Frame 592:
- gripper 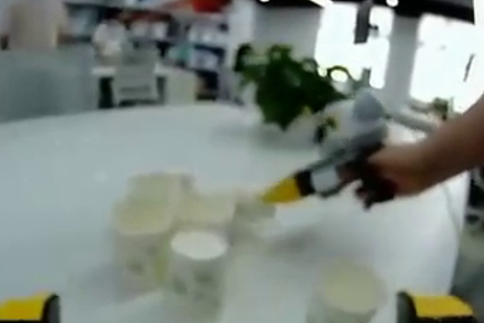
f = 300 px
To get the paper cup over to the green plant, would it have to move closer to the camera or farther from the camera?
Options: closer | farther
farther
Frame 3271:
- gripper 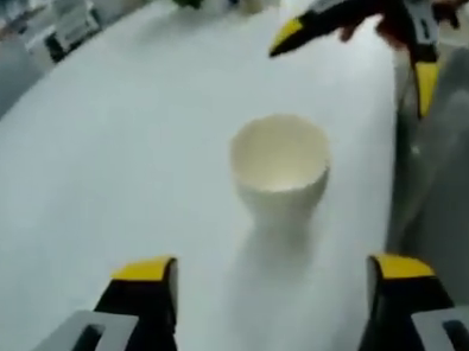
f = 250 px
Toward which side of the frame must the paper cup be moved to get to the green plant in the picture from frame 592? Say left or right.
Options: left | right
right
